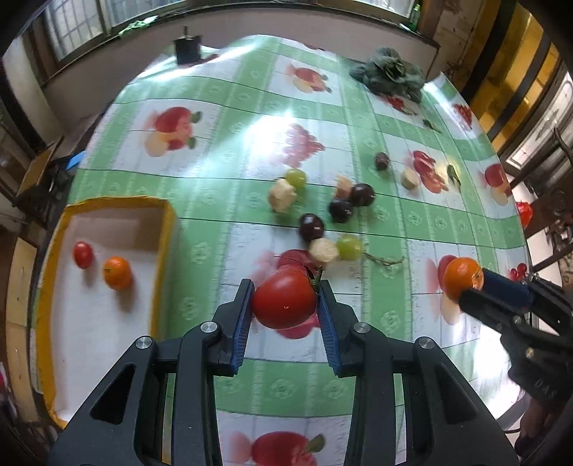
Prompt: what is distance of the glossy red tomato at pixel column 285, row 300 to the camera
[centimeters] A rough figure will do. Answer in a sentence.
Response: The distance from the camera to the glossy red tomato at pixel column 285, row 300 is 10 centimeters.

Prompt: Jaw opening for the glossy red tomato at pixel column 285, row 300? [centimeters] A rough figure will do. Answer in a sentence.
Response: For the glossy red tomato at pixel column 285, row 300, the width is 3 centimeters.

